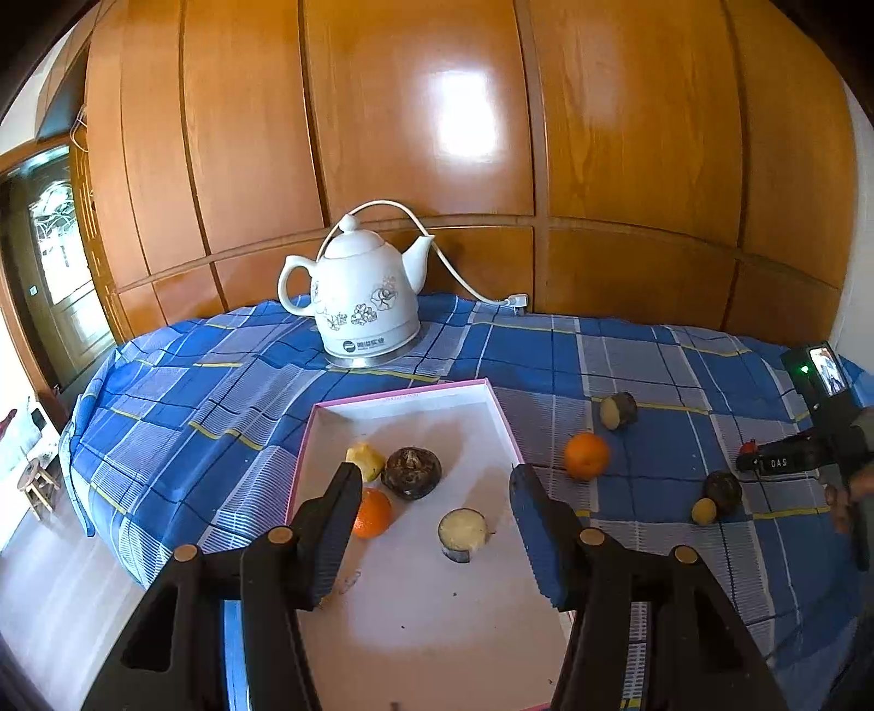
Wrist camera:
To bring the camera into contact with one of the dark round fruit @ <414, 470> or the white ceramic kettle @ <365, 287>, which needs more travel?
the white ceramic kettle
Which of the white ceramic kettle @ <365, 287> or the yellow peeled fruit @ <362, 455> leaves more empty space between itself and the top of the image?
the yellow peeled fruit
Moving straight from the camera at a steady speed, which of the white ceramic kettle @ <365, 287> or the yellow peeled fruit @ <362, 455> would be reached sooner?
the yellow peeled fruit
